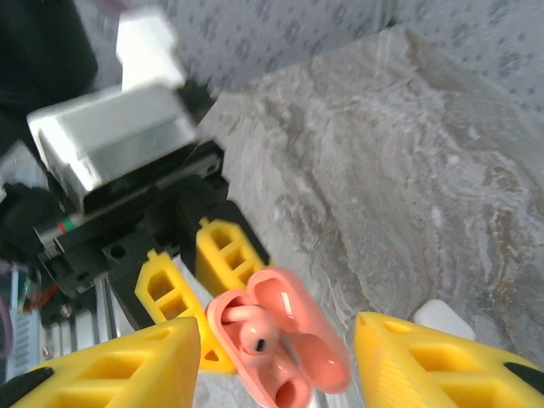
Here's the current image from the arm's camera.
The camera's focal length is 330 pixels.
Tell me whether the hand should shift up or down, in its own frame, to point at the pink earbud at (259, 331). down
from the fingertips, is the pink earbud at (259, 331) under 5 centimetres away yes
